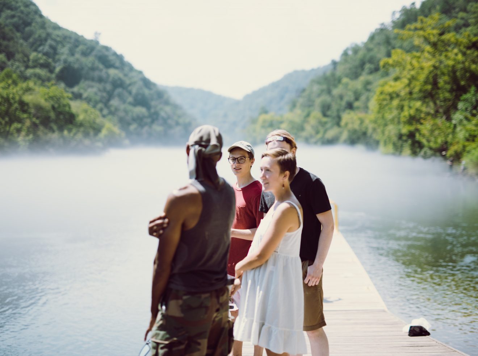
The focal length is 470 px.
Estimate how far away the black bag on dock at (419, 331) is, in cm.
455.9
